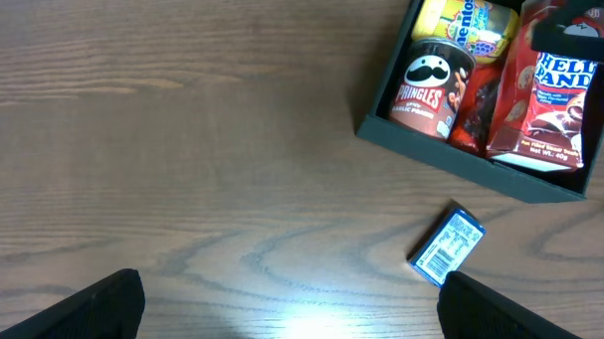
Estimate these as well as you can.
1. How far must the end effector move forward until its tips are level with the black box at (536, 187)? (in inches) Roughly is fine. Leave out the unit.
7
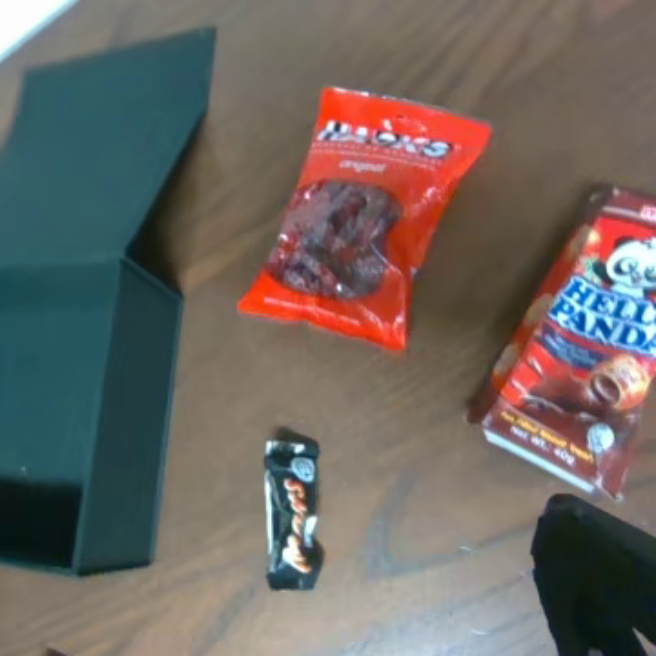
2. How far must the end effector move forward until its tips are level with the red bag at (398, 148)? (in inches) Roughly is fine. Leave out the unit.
12
